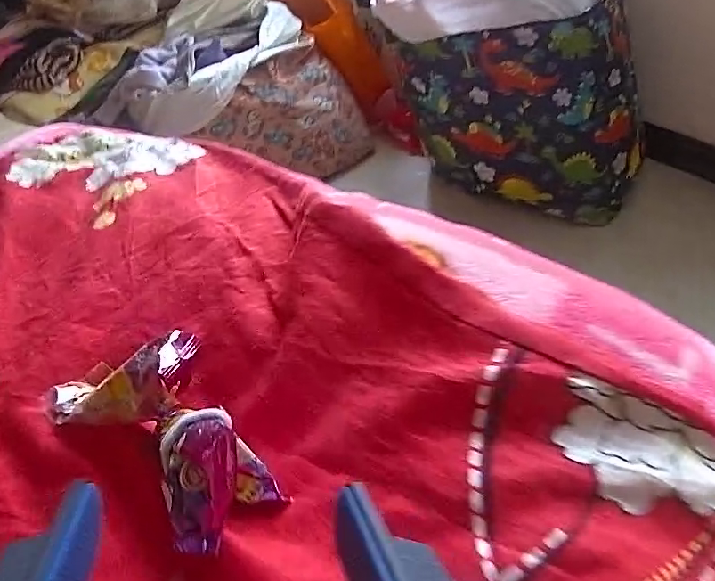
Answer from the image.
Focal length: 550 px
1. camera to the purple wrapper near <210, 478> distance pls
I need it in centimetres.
About 15.0 centimetres
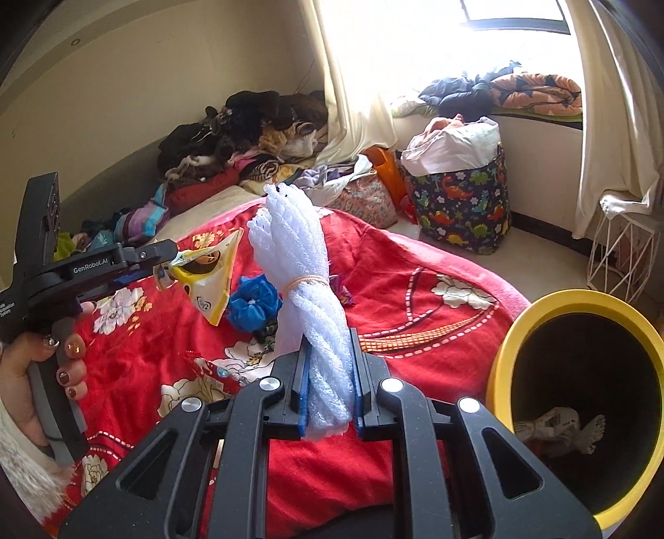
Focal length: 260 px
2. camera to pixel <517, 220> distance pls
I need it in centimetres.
About 112.5 centimetres
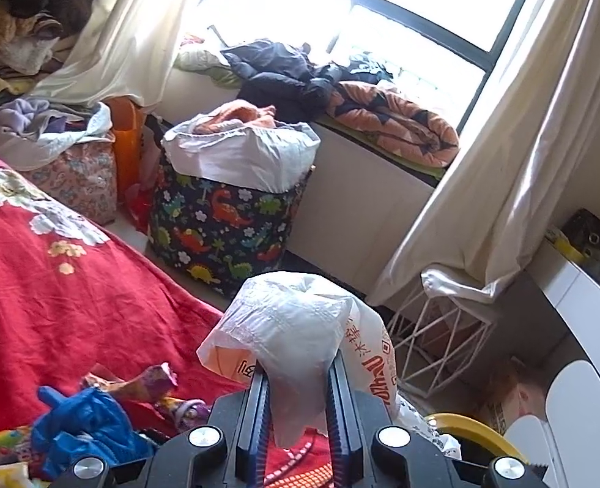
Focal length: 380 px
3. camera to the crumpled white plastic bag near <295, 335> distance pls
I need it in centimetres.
About 11.3 centimetres
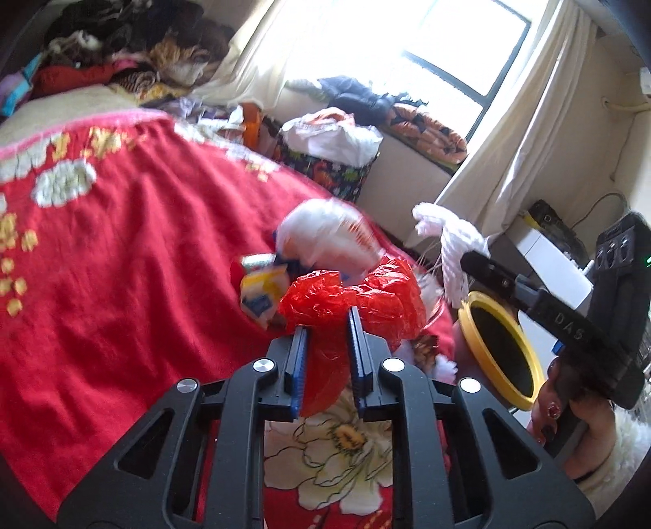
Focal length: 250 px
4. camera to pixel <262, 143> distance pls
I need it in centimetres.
About 152.2 centimetres
